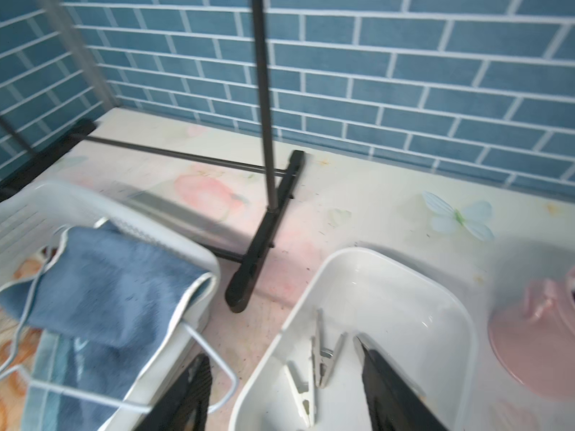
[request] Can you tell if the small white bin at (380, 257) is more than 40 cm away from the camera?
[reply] No
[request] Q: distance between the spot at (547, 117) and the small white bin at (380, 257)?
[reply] 32.4 cm
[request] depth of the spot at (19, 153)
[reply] 57.8 cm
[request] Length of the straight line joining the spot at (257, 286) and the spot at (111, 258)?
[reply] 18.9 cm
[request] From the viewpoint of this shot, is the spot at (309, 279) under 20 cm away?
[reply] No
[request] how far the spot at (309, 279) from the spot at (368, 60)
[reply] 35.1 cm
